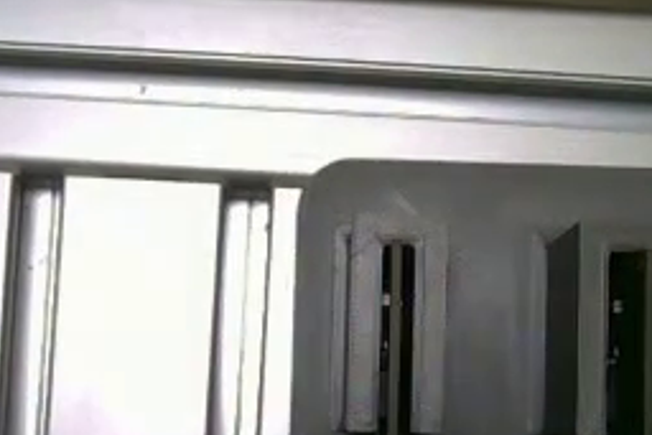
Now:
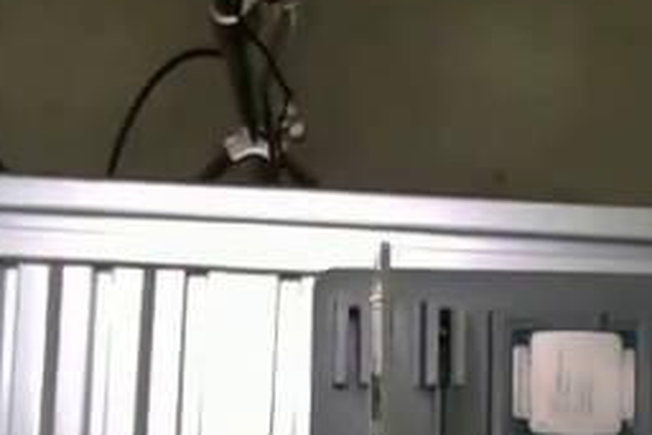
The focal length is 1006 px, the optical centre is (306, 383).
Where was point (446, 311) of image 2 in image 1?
[630, 258]
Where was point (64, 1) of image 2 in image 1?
out of view
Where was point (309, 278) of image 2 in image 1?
[290, 190]
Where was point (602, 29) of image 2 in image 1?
out of view
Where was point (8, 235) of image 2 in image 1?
out of view
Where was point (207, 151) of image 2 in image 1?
hidden
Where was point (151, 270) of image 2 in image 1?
out of view
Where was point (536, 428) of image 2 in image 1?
out of view
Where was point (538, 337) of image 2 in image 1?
out of view
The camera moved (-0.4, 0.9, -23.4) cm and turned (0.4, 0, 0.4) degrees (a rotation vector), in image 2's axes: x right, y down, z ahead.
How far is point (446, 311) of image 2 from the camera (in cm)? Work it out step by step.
Same point in image 1: (630, 258)
Lens distortion: small
With the camera's turn undone = (630, 258) rotated by (-0.4, 0, -0.4) degrees = (629, 263)
Shift in x = 629 - 446 = 183 px
Pixels from centre = 629 - 306 = 323 px
Depth = (focal length × move right - pixels from centre × move ahead) / shift = (1006 × (-0.4) - 323 × (-23.4)) / 183 = (-402.4 - (-7558.2)) / 183 = 7155.8 / 183 = 39.1 cm
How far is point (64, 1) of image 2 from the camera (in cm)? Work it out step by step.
Same point in image 1: out of view, so can't triangulate
Estimated depth ≈ 131.3 cm
